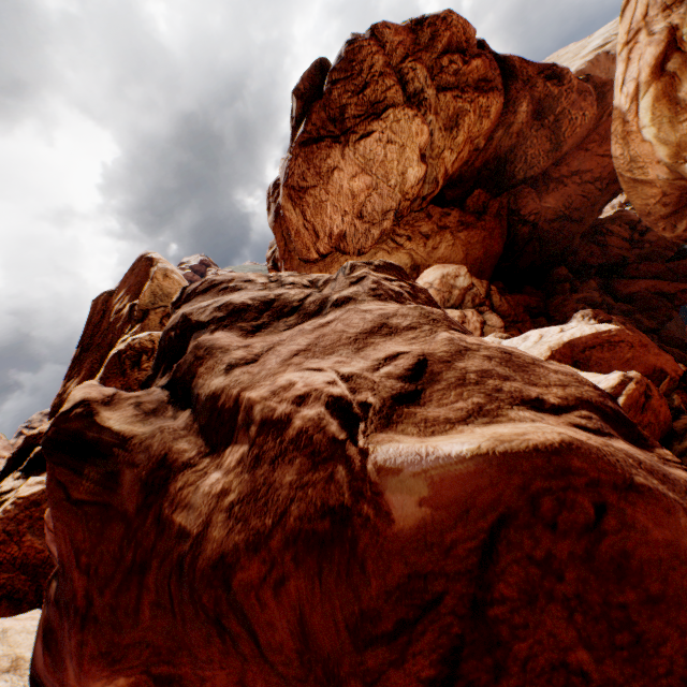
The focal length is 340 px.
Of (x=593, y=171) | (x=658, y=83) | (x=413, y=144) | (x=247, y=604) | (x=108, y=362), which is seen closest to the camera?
(x=247, y=604)

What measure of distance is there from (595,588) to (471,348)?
4.68 metres

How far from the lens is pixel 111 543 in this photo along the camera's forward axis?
755 cm

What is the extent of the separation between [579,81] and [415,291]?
97.6 feet

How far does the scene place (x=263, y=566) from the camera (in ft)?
17.4

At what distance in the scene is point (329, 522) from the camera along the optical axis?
5082 mm

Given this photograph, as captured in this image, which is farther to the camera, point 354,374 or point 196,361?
point 196,361

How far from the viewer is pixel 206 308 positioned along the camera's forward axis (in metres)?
11.9

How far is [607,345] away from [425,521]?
12394 millimetres

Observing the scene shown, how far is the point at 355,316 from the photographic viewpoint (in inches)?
375

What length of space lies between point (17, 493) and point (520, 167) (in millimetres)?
41554

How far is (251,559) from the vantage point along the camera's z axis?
5367 mm

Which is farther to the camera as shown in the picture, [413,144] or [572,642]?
[413,144]

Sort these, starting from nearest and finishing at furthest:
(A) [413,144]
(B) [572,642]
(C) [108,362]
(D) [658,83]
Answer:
(B) [572,642] → (D) [658,83] → (C) [108,362] → (A) [413,144]

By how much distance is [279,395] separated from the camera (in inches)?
267

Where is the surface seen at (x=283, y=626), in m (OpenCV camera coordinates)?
(-0.91, 4.32, 5.25)

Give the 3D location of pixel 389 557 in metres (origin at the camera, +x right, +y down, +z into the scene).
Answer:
(0.63, 2.94, 4.72)

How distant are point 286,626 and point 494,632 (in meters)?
3.01

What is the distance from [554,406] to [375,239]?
26.3 meters

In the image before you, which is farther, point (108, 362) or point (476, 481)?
point (108, 362)

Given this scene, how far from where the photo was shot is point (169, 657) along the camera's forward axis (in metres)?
6.75

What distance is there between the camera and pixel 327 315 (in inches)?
445

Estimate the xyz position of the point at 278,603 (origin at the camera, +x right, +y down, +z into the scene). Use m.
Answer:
(-0.99, 3.95, 5.21)
